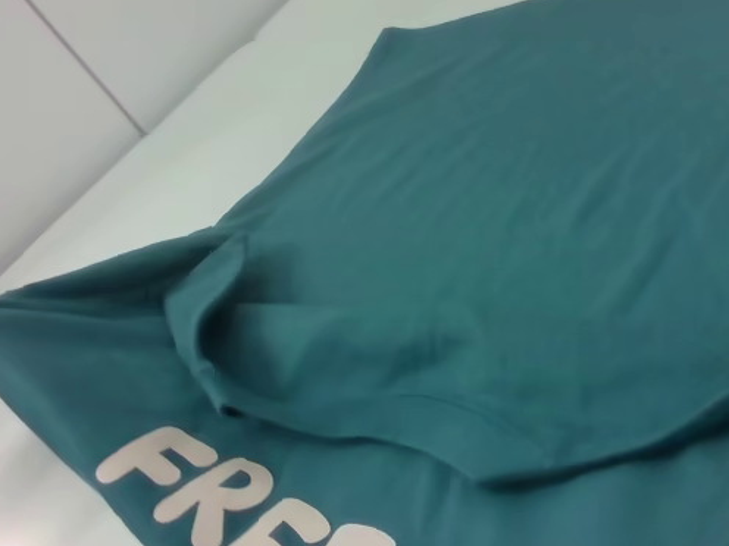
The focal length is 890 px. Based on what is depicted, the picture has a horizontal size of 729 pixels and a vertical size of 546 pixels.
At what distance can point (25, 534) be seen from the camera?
52.4cm

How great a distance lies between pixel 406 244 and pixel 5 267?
584 millimetres

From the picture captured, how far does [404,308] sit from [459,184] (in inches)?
3.93

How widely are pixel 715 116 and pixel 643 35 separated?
0.347ft

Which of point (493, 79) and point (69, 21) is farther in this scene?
point (69, 21)

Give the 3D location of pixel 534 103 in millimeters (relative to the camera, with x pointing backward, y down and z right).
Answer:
(-528, -101, 101)

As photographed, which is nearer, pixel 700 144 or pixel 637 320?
pixel 637 320

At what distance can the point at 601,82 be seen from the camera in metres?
0.503

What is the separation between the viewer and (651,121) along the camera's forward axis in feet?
1.484

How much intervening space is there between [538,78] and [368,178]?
0.401 feet

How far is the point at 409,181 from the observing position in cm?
54.0

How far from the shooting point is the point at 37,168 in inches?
36.91

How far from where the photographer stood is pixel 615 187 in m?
0.431

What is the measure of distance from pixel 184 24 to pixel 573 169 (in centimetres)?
65.8

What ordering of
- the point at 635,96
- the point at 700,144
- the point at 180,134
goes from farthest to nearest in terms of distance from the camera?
the point at 180,134 > the point at 635,96 > the point at 700,144

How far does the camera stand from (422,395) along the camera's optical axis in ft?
1.324

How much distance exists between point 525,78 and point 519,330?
0.222 metres

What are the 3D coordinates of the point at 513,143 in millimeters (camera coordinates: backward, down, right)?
(-510, -75, 86)

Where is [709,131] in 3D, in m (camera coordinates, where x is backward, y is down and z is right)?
(-0.421, -0.067, 0.164)

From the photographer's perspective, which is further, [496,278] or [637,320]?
[496,278]

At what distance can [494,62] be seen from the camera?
59.6 centimetres

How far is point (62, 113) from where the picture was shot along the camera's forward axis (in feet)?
3.093

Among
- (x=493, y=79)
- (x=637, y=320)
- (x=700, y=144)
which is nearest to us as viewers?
(x=637, y=320)
